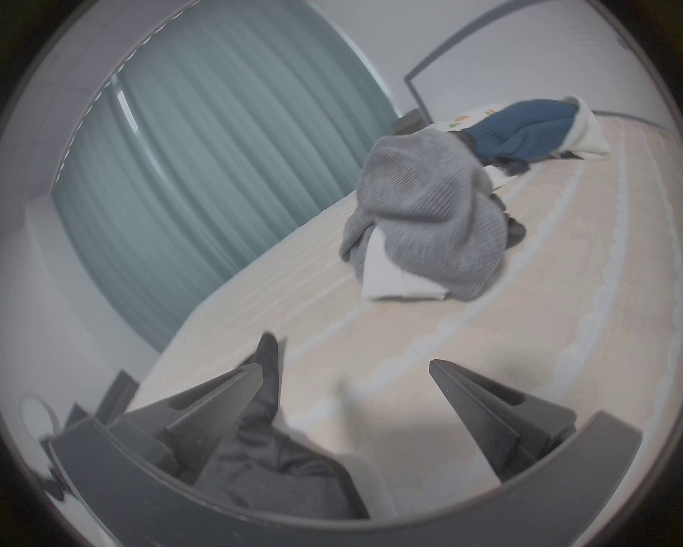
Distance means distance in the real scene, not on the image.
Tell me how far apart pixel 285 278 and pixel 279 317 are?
5.62 inches

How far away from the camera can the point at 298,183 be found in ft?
3.82

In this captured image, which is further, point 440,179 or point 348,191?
point 348,191

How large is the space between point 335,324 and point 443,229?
0.441 ft

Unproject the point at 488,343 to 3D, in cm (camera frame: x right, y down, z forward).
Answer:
(9.2, 4.3, 9.1)

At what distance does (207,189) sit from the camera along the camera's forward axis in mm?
1044

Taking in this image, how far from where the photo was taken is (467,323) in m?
0.11

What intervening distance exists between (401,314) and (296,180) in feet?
4.12

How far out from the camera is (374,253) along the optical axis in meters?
0.18

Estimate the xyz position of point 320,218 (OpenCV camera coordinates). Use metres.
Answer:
(-0.092, -0.250, 0.805)

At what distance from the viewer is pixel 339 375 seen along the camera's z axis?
13.5 centimetres

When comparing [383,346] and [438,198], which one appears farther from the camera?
[383,346]

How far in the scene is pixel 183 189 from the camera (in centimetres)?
99.3

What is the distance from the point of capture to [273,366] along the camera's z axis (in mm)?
168

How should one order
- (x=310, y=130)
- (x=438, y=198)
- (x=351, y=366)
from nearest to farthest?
(x=438, y=198) → (x=351, y=366) → (x=310, y=130)

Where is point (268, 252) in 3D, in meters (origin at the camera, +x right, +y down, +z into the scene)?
(-0.377, -0.112, 0.922)

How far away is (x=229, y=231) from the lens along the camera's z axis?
3.912ft

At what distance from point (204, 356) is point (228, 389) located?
0.38 m

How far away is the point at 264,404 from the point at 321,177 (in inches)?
51.50

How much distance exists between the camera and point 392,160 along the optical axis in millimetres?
159

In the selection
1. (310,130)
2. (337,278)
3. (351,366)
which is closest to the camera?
(351,366)

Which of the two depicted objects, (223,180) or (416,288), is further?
(223,180)

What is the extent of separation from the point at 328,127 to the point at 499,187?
1.25 meters
